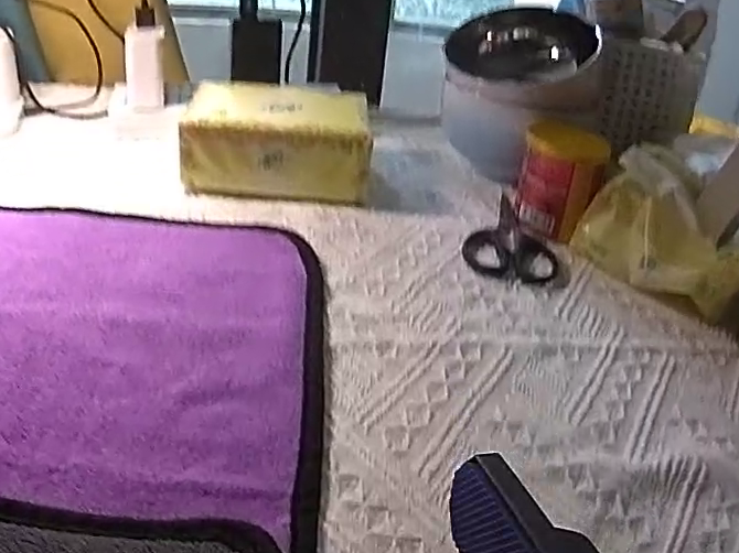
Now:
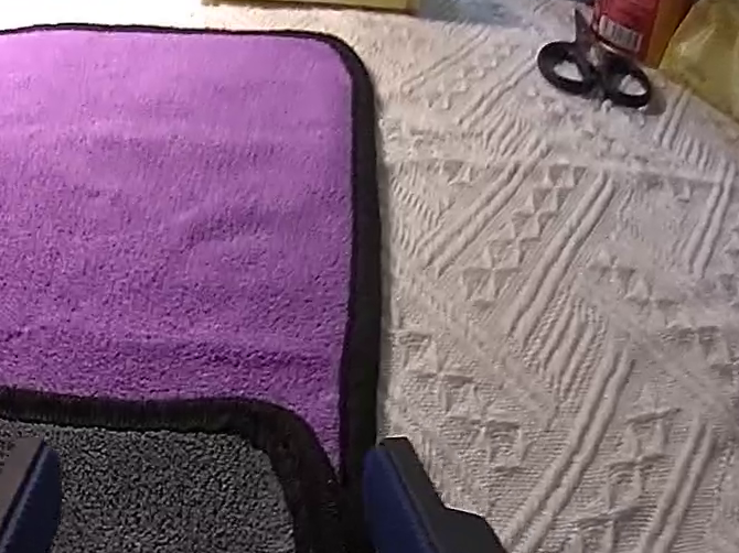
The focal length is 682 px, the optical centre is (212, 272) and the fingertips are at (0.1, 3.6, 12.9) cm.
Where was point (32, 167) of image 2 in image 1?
[55, 339]
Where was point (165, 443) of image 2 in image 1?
[170, 547]
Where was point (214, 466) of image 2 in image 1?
out of view
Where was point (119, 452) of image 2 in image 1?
out of view
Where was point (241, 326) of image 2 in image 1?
[220, 470]
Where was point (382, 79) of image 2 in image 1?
[332, 270]
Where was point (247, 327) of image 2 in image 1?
[225, 470]
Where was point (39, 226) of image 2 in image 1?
[65, 388]
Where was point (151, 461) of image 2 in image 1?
out of view
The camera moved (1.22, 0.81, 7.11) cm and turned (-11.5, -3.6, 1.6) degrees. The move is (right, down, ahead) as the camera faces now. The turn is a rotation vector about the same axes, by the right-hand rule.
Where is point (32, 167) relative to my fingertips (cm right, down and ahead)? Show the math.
In image 1: (55, 339)
Lens distortion: small
Corrected for the turn = (55, 339) rotated by (11.5, 3.6, -1.6) degrees = (100, 205)
Disparity in x = 100 − 32 = 68 px
Pixels from centre = 100 − 212 = -112 px
Depth = (focal length × move right − pixels from centre × move ahead) / disparity = (682 × 1.22 − (-112) × 7.11) / 68 = (832.04 − (-796.32)) / 68 = 1628.36 / 68 = 23.9 cm
Right of the camera ≈ -6.5 cm
Down from the camera ≈ -3.8 cm
Offset = (right, down, depth) − fingertips = (-6.5, -3.8, 23.9) − (0.1, 3.6, 12.9) = (-6.6, -7.4, 11.0) cm
Between the fingers? no
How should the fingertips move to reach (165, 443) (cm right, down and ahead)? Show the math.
In image 1: (170, 547)
Lens distortion: noticeable, but triangulation still works here
Corrected for the turn = (170, 547) rotated by (11.5, 3.6, -1.6) degrees = (220, 398)
Disparity in x = 220 − 165 = 55 px
Pixels from centre = 220 − 212 = 8 px
Depth = (focal length × move right − pixels from centre × move ahead) / disparity = (682 × 1.22 − 8 × 7.11) / 55 = (832.04 − 56.88) / 55 = 775.16 / 55 = 14.1 cm
Right of the camera = (x − centre x) × depth / focal length = (165 − 212) × 14.1 / 682 = -1.0 cm
Down from the camera = (y − centre y) × depth / focal length = (443 − 272) × 14.1 / 682 = 3.5 cm
Offset = (right, down, depth) − fingertips = (-1.0, 3.5, 14.1) − (0.1, 3.6, 12.9) = (-1.1, -0.1, 1.2) cm
Between the fingers? maybe
